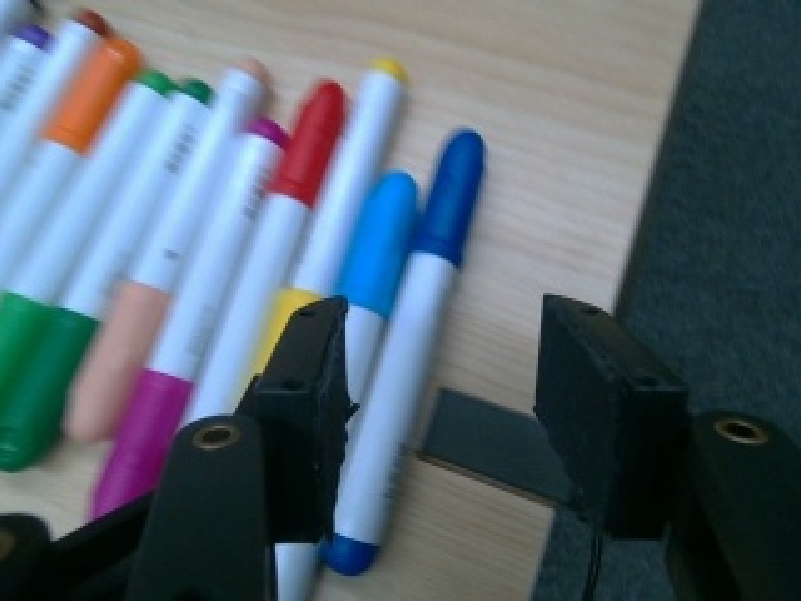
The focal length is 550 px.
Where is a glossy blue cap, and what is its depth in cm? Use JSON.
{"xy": [349, 557], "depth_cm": 14.0}
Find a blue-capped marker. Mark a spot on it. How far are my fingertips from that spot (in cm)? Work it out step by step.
Where the fingertips would meet: pixel (440, 332), depth ≈ 11.2 cm
Blue-capped marker: pixel (381, 429), depth ≈ 15.0 cm
Forward = object depth − fingertip depth = 15.0 − 11.2 = 3.8 cm
Right of the fingertips ≈ -1.3 cm
Down from the fingertips ≈ 2.9 cm
Total distance = √(forward² + right² + down²) = √(3.8² + (-1.3)² + 2.9²) = 5.0 cm
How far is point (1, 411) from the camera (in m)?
0.152
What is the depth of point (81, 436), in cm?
15.0
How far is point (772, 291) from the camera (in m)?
0.820
